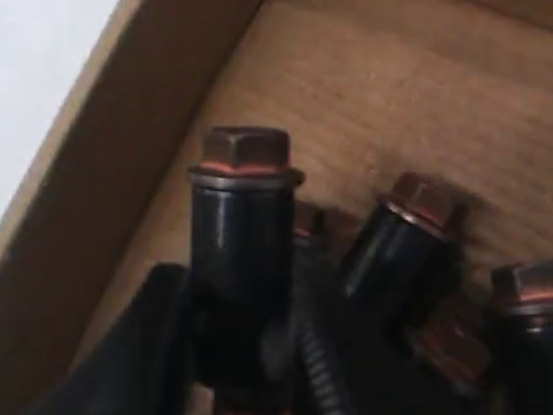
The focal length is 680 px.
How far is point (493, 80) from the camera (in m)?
0.154
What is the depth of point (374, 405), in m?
0.076
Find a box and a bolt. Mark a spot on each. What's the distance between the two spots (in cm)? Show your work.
Box: at (482, 34), depth: about 15.8 cm
Bolt: at (426, 201), depth: about 14.8 cm
Gap across the image: about 4.1 cm
Depth gap = 15.8 - 14.8 = 1.0 cm
Straight-line distance = sqrt(gap across the image^2 + depth gap^2) = sqrt(4.1^2 + 1.0^2) = 4.2 cm
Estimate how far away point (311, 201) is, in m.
0.163
